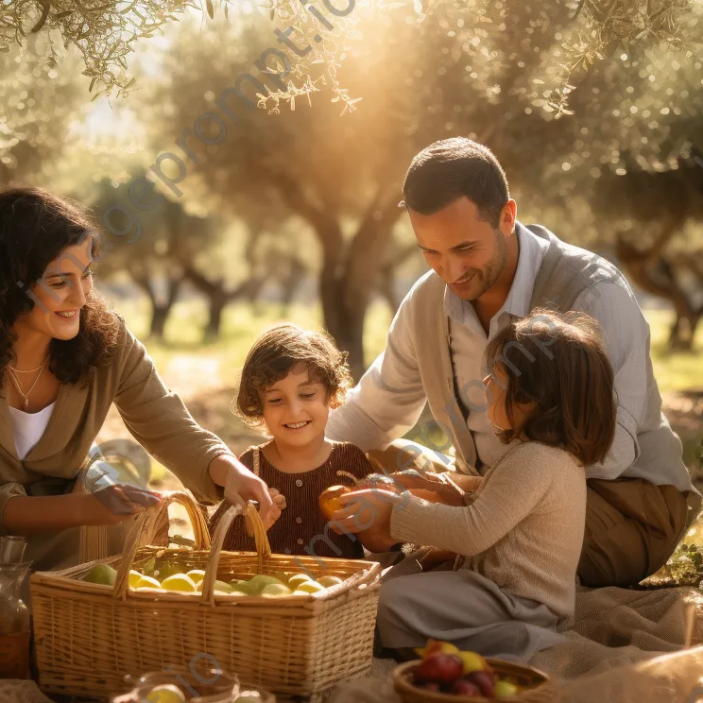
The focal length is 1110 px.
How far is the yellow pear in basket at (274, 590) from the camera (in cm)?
371.7
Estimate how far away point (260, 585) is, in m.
3.760
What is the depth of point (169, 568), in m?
4.285
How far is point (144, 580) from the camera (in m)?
3.865
